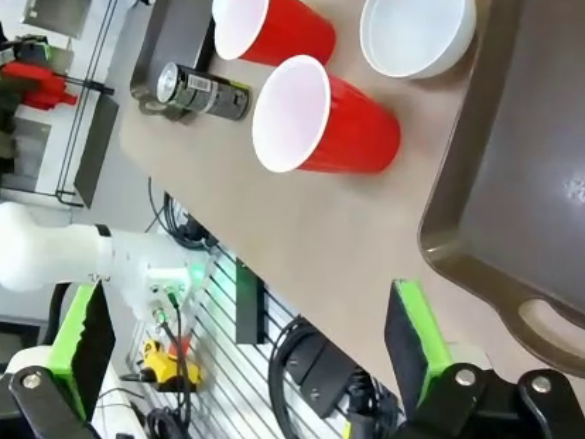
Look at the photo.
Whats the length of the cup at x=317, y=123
Probably 12.5 centimeters.
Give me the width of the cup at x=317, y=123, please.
Close to 8.1 centimeters.
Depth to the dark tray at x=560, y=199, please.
Looks like 30.6 centimeters.
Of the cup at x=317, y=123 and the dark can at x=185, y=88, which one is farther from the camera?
The dark can, it's more distant.
